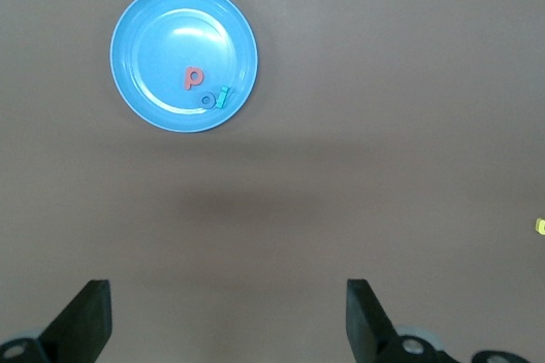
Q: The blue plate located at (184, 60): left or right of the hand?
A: left
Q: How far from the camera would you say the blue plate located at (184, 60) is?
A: Looks like 55.5 cm.
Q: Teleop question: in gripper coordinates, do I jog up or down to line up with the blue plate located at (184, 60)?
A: Go up.
